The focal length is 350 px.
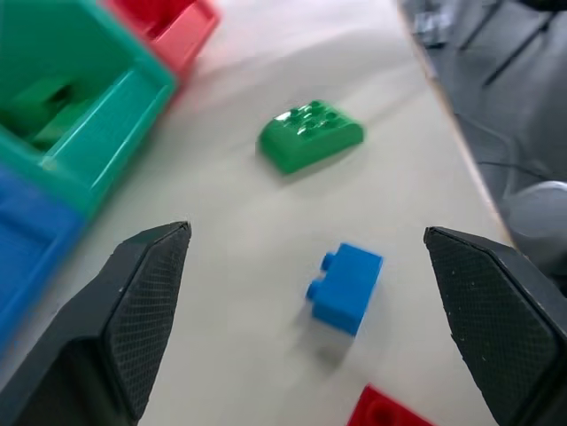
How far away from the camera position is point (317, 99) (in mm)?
241

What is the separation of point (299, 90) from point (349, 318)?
0.198m

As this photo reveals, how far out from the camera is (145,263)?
0.233 ft

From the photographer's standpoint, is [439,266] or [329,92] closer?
[439,266]

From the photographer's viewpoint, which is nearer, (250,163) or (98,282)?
(98,282)

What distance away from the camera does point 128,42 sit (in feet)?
0.701

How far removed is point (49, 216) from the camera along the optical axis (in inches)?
5.91

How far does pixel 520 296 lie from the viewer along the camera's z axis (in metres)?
0.065

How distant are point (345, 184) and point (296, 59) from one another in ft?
0.543

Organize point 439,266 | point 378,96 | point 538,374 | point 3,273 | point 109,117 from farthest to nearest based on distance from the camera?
point 378,96 → point 109,117 → point 3,273 → point 439,266 → point 538,374

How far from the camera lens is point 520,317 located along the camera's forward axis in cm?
6.4

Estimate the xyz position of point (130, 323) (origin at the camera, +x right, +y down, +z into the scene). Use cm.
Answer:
(-2.8, 2.0, 6.4)

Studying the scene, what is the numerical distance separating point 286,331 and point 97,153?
0.130 meters

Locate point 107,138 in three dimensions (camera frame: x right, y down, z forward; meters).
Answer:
(-0.094, -0.041, 0.186)

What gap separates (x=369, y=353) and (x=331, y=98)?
195mm

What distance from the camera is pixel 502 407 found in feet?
0.223

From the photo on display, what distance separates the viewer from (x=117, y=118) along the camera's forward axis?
195mm

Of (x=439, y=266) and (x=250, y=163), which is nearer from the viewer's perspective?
(x=439, y=266)

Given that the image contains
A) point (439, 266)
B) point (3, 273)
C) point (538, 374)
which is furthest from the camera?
point (3, 273)

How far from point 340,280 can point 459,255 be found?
65 millimetres

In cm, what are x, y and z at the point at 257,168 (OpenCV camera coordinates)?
(-1.6, -2.9, 22.1)

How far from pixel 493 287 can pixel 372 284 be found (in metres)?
0.072

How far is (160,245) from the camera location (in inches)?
3.15
